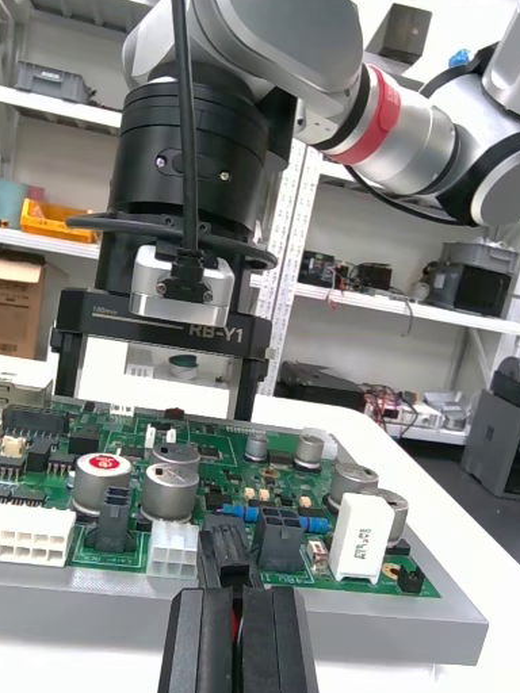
In terms of distance to the camera, between the spot at (62,41) and the spot at (450,247) the larger belongs to the spot at (450,247).
The range offset of the spot at (507,473) beyond the spot at (287,470) is 2.34m.
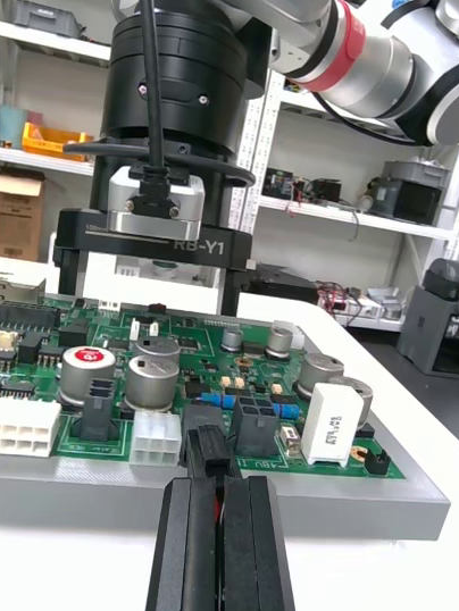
In terms of distance to the camera, between the spot at (14,59) and the spot at (439,237) the larger belongs to the spot at (439,237).
The range offset of the spot at (369,337) beyond the spot at (269,199) is 0.47m.
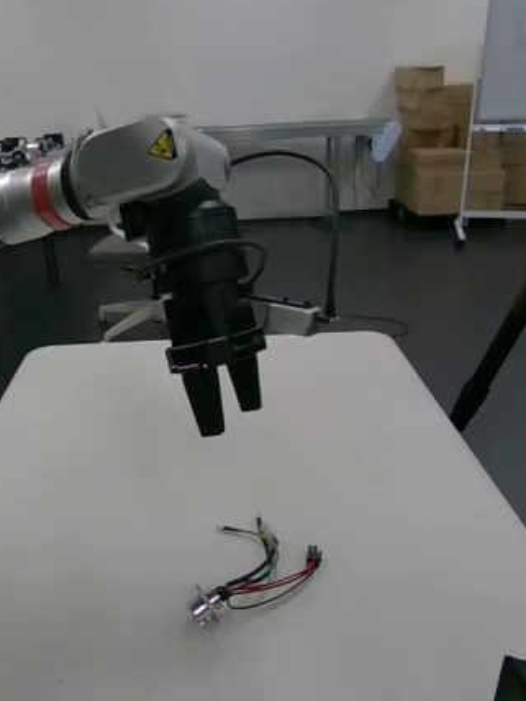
In terms of distance to the camera, between the harness at (259,582) and the spot at (349,287) the larger belongs to the spot at (349,287).
The range offset of the spot at (508,380) beyond the spot at (369,425) is 1.86m.
